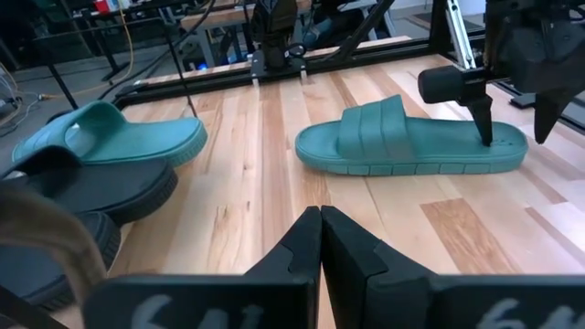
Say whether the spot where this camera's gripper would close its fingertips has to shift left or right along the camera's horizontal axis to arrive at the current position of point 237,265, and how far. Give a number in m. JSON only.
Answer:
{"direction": "left", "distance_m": 0.064}

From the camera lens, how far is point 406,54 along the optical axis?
661mm

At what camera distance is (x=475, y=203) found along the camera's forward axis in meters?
0.300

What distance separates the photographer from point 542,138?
0.332 meters

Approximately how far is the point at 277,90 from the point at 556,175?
1.543 ft

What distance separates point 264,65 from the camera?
0.672m

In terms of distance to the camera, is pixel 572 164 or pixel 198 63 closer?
pixel 572 164

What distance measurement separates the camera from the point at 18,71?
158.11 inches

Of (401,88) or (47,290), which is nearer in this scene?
(47,290)

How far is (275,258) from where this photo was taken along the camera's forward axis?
0.217 ft

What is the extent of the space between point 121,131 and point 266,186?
209 millimetres

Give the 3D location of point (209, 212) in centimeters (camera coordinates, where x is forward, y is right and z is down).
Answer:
(34.3, -9.8, 5.2)

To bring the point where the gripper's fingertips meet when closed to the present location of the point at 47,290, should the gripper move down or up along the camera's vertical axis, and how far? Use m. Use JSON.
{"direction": "down", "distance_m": 0.061}

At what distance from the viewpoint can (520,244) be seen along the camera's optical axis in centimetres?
25.6

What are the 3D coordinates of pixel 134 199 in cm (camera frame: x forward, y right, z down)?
(25.9, -14.1, 2.8)

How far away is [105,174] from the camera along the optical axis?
302mm

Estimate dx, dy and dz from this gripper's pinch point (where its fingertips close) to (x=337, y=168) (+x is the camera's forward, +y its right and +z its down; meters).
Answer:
(0.240, 0.041, -0.018)

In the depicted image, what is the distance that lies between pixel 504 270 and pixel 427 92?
192 millimetres

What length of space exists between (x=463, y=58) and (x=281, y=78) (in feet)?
1.227

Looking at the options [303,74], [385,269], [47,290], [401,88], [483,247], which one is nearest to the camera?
[385,269]

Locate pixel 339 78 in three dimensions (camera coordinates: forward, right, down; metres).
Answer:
(0.628, 0.096, -0.191)

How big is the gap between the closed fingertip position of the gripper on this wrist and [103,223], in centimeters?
20.5

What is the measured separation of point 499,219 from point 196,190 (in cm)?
33.7

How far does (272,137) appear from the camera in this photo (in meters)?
0.463

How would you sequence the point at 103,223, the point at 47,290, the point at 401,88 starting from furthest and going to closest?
the point at 401,88
the point at 103,223
the point at 47,290

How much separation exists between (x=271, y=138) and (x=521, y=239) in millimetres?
329

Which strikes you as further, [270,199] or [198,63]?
[198,63]
